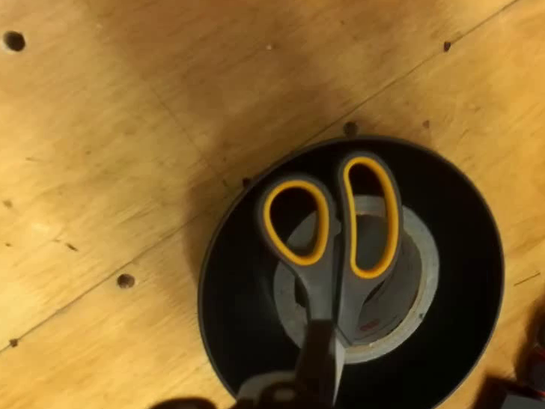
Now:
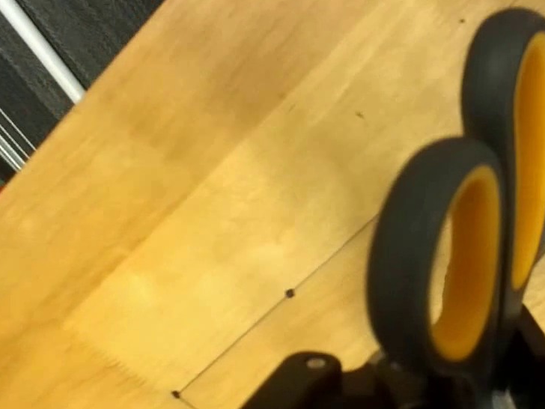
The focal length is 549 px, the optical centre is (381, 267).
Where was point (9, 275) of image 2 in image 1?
out of view
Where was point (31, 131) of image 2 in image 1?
out of view
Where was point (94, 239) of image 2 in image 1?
out of view
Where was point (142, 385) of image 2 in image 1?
out of view
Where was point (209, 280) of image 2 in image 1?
out of view
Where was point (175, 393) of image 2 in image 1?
out of view
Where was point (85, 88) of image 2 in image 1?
out of view
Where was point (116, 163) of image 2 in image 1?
out of view
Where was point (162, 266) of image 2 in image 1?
out of view
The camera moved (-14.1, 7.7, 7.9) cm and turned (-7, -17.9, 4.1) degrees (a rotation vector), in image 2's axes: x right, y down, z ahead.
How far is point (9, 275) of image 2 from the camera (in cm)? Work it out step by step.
Same point in image 1: out of view, so can't triangulate
Estimated depth: about 30.6 cm
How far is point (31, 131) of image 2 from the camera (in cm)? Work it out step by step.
Same point in image 1: out of view, so can't triangulate
Estimated depth: about 113.6 cm
